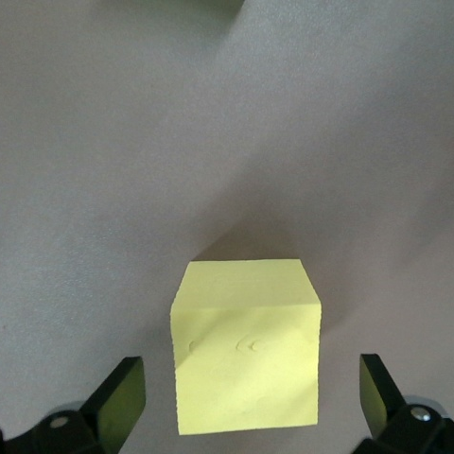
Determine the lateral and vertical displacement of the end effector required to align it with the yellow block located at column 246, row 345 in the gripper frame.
left 0.002m, then up 0.013m

